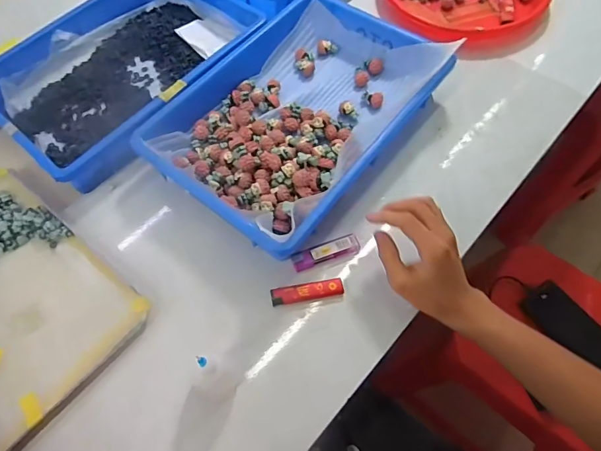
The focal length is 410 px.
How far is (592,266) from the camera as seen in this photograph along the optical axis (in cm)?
142.2

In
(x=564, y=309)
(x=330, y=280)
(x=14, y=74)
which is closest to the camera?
(x=330, y=280)

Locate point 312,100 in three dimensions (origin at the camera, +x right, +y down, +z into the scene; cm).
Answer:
(1.6, -17.8, 58.7)

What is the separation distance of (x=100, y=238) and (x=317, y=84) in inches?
14.45

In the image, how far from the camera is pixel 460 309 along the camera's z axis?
393 mm

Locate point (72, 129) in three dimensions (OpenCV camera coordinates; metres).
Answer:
(-0.322, -0.136, 0.554)

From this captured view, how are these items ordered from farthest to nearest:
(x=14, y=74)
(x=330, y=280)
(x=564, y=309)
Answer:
(x=564, y=309) > (x=14, y=74) > (x=330, y=280)

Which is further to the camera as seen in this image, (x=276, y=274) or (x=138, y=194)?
(x=138, y=194)

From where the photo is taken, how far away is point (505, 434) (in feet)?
2.83

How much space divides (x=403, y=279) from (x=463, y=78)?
1.196 ft

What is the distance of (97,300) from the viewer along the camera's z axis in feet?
1.40

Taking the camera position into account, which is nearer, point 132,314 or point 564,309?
point 132,314

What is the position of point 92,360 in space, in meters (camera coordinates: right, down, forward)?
(-0.209, 0.136, 0.397)

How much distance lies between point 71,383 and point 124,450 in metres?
0.08

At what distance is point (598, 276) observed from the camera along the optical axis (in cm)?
139.9

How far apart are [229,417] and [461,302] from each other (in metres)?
0.25

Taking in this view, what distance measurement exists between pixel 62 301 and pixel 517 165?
0.56 metres

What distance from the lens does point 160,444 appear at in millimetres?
376

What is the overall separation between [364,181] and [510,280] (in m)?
0.43

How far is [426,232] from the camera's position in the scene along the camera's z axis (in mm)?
394

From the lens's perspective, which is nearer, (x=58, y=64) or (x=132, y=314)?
(x=132, y=314)

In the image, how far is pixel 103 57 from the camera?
0.62m

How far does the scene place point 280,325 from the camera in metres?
0.44
